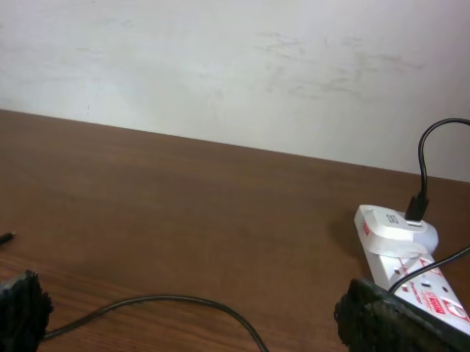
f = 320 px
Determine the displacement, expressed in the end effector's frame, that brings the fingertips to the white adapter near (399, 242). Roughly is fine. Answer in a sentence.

It's 208 millimeters to the right, 127 millimeters down and 195 millimeters forward in the gripper's frame.

